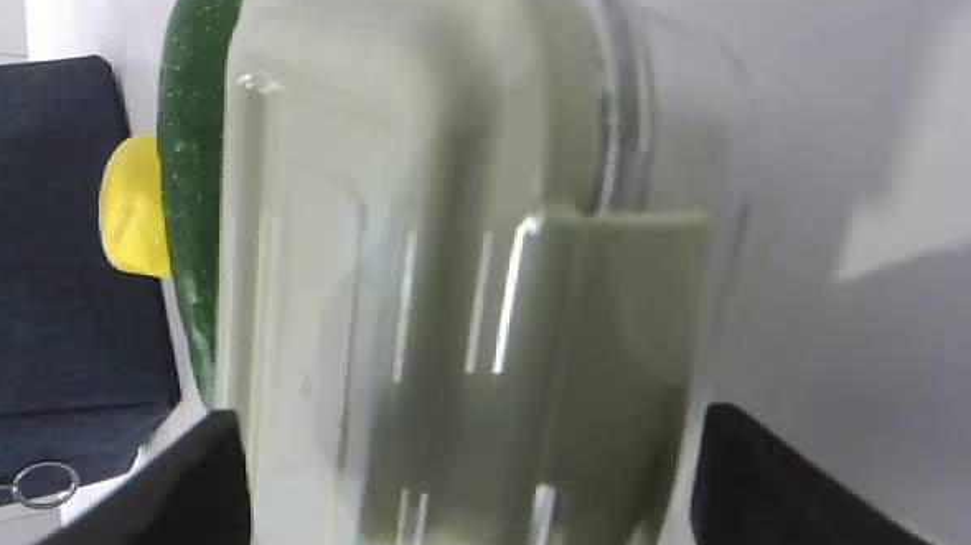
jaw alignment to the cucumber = 7.8 centimeters left / 4.7 centimeters up
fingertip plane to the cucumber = 16.9 centimeters
